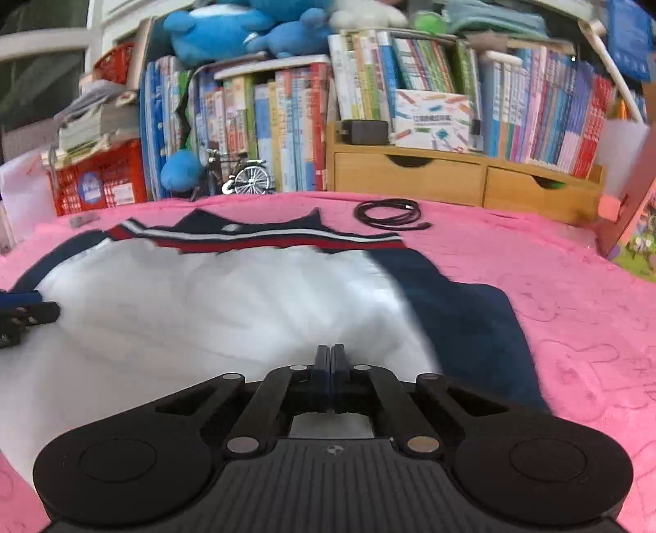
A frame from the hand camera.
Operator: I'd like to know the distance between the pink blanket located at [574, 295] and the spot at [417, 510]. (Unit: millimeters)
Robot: Approx. 327 mm
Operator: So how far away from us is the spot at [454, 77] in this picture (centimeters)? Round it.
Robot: Approx. 44 cm
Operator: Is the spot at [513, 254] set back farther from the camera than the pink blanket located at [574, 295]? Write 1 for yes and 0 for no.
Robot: 1
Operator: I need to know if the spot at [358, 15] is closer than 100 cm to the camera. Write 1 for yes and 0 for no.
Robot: 1
